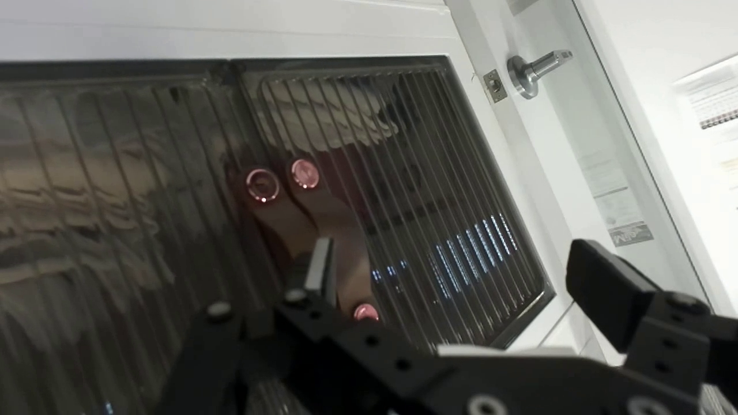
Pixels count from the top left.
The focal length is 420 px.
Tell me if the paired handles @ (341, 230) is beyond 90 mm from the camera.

yep

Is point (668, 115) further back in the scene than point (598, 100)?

yep

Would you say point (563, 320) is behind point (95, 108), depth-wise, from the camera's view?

yep

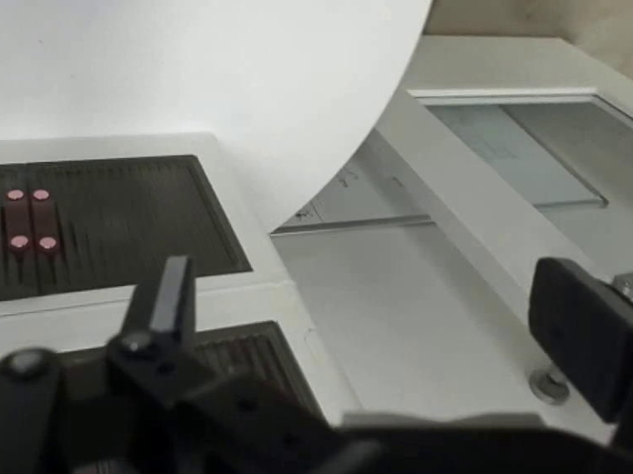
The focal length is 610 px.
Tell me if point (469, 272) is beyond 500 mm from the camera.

yep

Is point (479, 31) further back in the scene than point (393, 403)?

yep

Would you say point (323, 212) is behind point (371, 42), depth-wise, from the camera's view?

yep

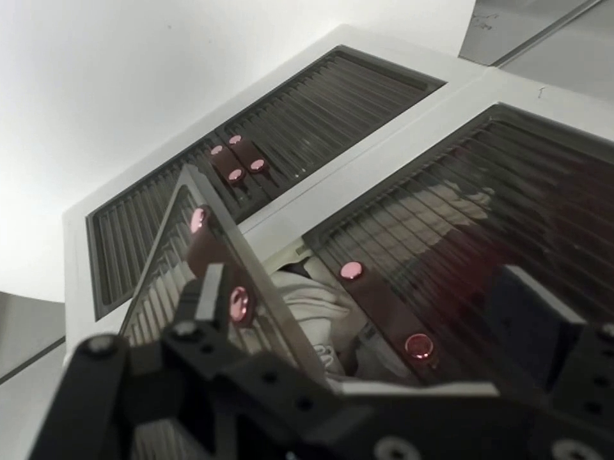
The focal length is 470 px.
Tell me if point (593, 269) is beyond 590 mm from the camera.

nope

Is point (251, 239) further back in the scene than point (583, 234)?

yep

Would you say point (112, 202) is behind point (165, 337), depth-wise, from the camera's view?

yep

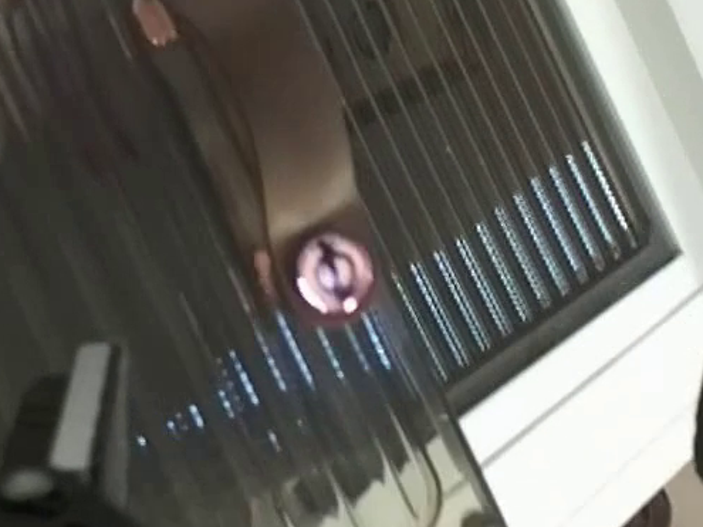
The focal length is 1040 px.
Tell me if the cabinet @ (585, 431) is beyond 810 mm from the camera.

nope

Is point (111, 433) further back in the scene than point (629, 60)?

nope

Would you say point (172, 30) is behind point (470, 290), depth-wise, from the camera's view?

nope

